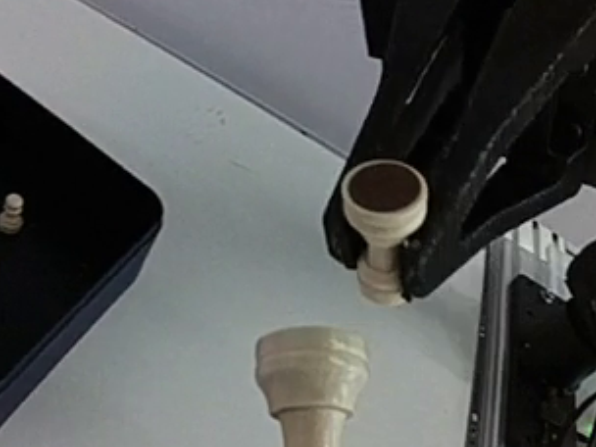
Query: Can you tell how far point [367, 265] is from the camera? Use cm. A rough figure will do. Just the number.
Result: 14
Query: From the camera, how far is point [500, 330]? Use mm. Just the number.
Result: 557
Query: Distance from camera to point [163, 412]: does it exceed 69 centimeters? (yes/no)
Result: No.
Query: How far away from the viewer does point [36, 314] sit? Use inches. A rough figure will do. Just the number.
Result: 15
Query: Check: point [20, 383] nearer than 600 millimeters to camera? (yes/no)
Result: Yes.
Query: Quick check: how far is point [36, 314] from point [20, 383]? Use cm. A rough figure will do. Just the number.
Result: 7
